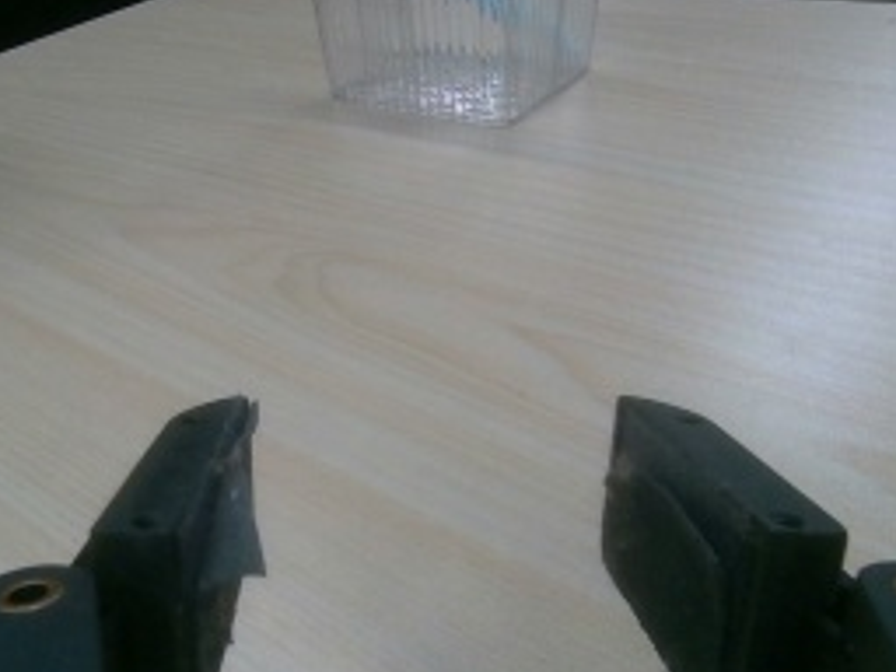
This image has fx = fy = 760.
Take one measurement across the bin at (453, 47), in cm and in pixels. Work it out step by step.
Real size ≈ 12.0 cm
Edge pixels: (323, 54), (589, 54)
Apparent size = 589 − 323 = 266 px
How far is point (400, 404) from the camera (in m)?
0.195
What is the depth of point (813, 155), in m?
0.273
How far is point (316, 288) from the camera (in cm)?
23.9
